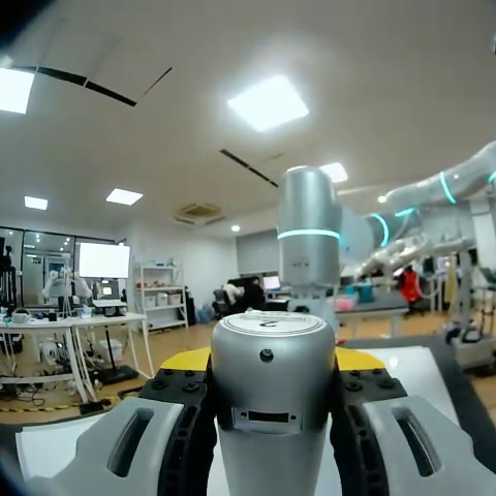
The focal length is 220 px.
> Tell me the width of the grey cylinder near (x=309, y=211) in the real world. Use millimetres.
94
